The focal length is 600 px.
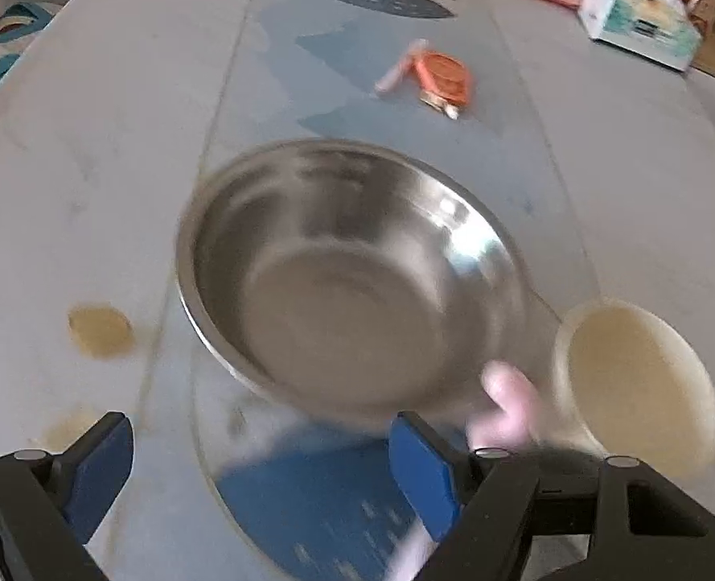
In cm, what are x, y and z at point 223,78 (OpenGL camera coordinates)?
(-10.8, 17.7, -47.2)

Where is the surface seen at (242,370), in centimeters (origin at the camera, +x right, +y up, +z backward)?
(-4.8, -3.4, -25.2)

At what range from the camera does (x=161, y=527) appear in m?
0.25

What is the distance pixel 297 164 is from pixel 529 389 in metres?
0.18

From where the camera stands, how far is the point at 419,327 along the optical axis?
1.176ft

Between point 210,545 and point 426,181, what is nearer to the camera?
point 210,545

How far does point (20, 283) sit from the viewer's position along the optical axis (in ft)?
1.00

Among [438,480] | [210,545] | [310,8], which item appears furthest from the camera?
[310,8]

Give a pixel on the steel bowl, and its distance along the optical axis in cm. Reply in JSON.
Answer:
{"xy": [350, 275], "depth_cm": 36.8}

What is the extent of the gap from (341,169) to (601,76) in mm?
475

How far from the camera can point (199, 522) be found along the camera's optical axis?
25.6 cm

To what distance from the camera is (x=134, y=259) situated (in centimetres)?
33.8

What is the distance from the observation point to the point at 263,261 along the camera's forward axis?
0.35 meters

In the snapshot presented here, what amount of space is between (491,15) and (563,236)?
1.270 ft

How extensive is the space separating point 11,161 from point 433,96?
0.35 metres

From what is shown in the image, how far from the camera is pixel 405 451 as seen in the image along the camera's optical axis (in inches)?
4.98

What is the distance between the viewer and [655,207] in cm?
51.2

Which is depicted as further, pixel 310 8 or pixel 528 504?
pixel 310 8
